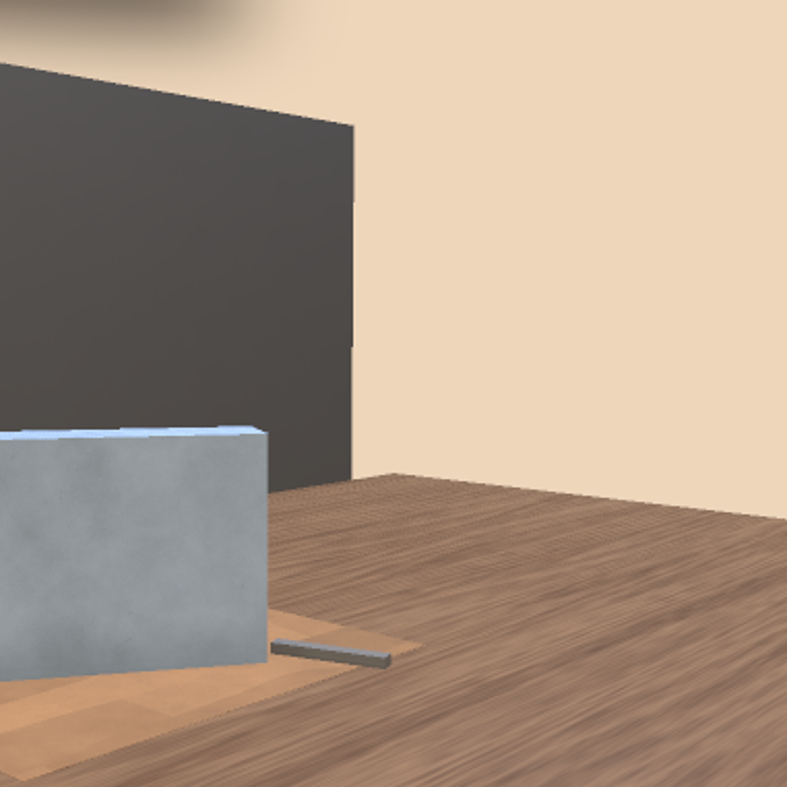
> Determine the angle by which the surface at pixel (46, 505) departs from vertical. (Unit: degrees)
0°.
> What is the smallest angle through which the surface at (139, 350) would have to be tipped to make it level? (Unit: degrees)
90°.
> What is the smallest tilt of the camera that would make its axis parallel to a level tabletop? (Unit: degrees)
4°.
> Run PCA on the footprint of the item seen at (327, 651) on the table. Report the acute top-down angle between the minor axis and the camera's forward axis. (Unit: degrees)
21°.
